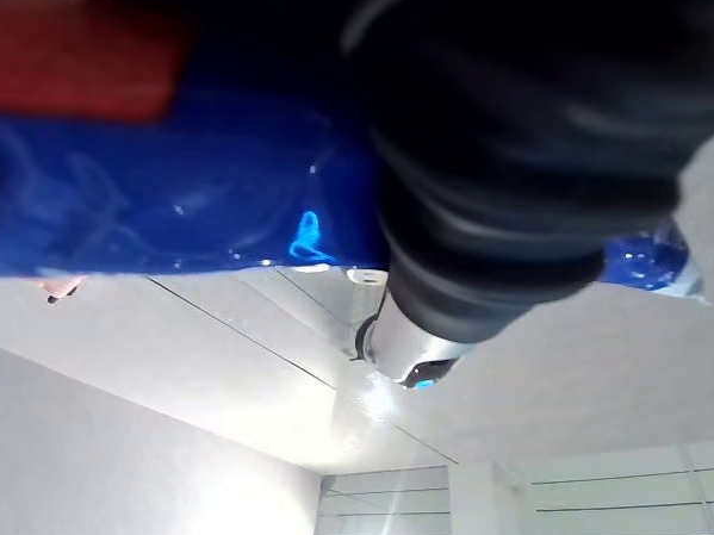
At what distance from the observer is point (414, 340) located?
10.4 centimetres

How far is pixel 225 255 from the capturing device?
8.2 cm

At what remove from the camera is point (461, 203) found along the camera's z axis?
0.065 m

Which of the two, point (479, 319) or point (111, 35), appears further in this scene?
point (479, 319)

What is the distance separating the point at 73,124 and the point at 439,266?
7.5 cm

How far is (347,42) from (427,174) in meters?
0.027

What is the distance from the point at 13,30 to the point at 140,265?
44 millimetres

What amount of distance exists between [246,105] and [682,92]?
0.070 meters

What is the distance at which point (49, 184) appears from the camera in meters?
0.070

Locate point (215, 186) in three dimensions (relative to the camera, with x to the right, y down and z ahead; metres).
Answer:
(-0.030, -0.017, 0.077)

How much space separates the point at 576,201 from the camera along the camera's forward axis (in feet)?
0.205

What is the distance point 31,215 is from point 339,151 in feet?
0.198

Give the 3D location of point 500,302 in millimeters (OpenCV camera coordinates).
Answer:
(31, 8, 78)

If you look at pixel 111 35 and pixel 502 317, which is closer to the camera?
pixel 111 35

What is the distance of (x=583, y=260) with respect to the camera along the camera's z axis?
0.077 metres

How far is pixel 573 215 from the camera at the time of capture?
0.064 meters

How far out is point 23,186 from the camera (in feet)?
0.216

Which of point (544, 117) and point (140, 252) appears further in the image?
point (140, 252)

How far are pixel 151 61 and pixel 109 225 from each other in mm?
35

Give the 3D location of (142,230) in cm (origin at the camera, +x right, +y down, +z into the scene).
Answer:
(-4.7, -0.8, 8.0)

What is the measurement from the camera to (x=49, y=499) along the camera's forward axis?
119.7cm
